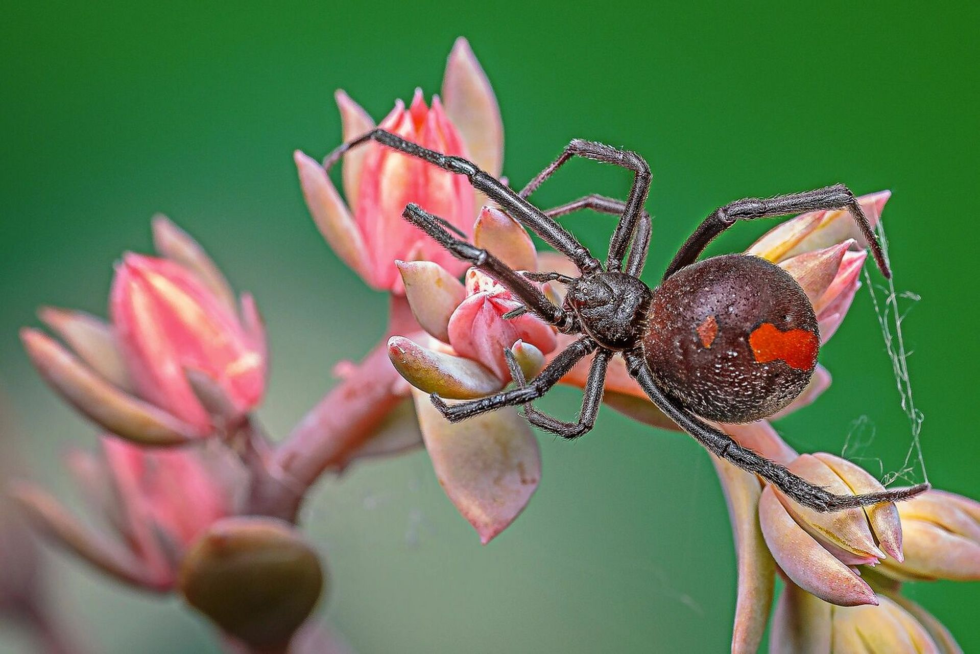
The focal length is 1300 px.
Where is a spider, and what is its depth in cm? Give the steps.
Pixel: (666, 325)
Edges: (338, 148), (926, 486)
Size in pixels = sqrt((926 - 338)^2 + (486 - 148)^2) = 678 px
Real size: about 2.5 cm
Depth = focal length * real size / size in pixels = 1300 * 2.5 / 678 = 4.8 cm
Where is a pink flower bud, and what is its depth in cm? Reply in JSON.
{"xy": [139, 507], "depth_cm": 5.5}
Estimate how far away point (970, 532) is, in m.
0.041
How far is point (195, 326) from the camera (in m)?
0.051
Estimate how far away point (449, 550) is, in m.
0.054
